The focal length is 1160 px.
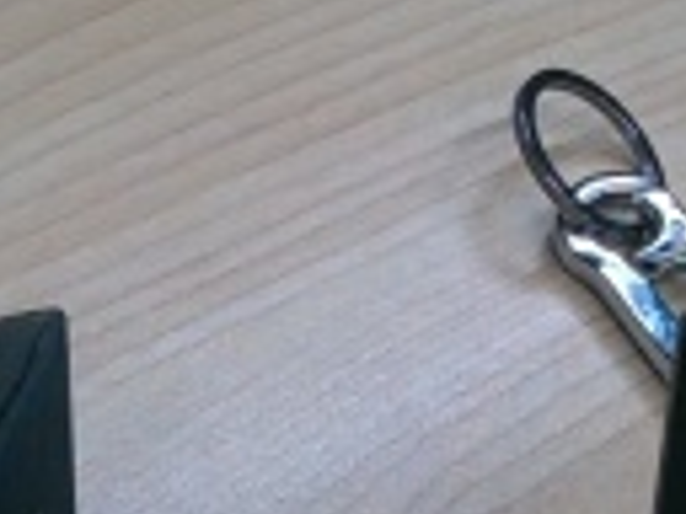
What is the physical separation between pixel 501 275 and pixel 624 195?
2.3 cm

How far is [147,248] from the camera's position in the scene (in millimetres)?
165

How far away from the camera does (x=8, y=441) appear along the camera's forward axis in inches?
3.08

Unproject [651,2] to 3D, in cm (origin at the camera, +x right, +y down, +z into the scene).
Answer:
(5.6, -4.6, 22.0)

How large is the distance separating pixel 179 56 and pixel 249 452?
7.5 centimetres

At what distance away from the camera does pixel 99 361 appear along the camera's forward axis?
152 mm

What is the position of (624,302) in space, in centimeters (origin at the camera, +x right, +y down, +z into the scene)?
(3.9, 0.7, 16.7)

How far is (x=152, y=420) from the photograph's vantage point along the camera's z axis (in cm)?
14.7

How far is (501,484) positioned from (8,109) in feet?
0.307

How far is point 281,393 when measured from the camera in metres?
0.153

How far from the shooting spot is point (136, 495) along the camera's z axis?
14.0cm

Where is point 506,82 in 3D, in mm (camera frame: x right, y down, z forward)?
(27, -29, 200)

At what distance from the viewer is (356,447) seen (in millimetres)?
149

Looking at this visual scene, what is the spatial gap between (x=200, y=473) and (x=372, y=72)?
82 millimetres

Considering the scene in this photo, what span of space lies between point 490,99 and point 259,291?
0.190 ft

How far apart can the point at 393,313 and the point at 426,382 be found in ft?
0.040

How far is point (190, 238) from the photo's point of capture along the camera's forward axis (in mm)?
168

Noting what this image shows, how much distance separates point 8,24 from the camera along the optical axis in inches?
7.51
